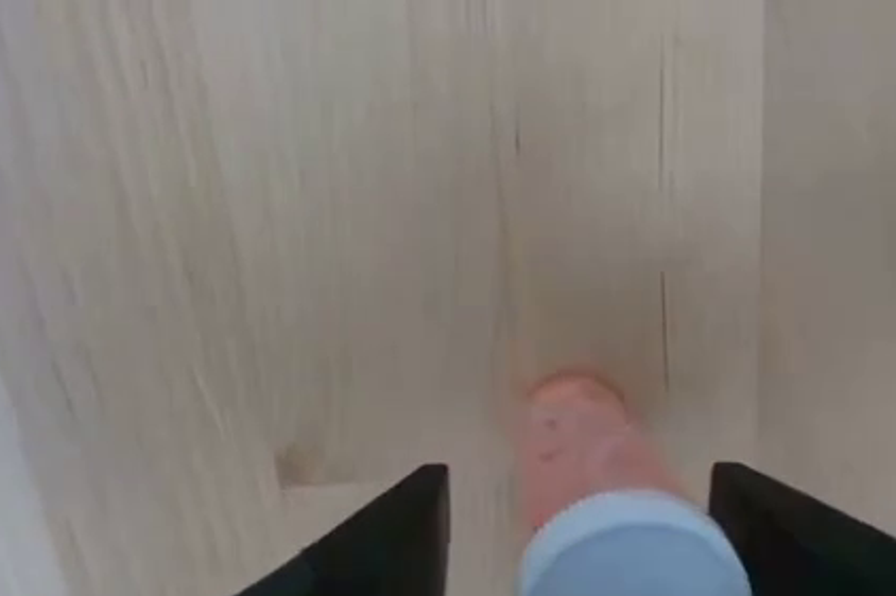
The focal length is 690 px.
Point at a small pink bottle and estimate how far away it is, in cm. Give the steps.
Location: (633, 582)
Endpoints: (529, 545), (729, 545)
Span in pixels = 729 - 529 = 200 px
True span: about 2.2 cm
Depth = focal length * true span / span in pixels = 690 * 2.2 / 200 = 7.6 cm
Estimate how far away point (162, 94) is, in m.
0.115
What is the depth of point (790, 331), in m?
0.130
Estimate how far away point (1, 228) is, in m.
0.121
